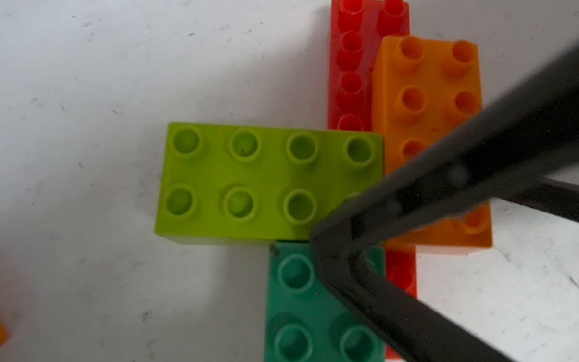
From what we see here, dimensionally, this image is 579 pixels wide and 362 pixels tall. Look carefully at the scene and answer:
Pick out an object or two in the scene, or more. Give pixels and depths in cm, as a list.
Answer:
- dark green brick (322, 334): 7.8 cm

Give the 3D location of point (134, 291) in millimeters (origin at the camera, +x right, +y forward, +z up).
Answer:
(-57, 124, -39)

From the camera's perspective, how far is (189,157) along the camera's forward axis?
0.312 ft

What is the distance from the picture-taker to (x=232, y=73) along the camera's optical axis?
14.9cm

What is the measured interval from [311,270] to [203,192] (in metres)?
0.037

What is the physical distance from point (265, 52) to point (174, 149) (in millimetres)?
75

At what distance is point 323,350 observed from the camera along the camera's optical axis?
7.7 centimetres

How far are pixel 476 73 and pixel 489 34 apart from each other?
0.235 ft

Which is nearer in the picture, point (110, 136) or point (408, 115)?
point (408, 115)

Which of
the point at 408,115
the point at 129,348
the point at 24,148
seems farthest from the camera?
the point at 24,148

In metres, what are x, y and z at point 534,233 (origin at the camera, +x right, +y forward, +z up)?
(0.102, 0.123, -0.020)

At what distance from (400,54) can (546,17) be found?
0.368ft

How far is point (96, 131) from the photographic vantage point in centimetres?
14.4

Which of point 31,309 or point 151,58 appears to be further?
point 151,58

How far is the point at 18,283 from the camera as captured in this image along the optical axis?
0.126 m

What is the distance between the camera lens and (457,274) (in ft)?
0.394

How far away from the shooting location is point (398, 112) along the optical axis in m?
0.096

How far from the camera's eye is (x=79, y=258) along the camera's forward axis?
0.128 meters
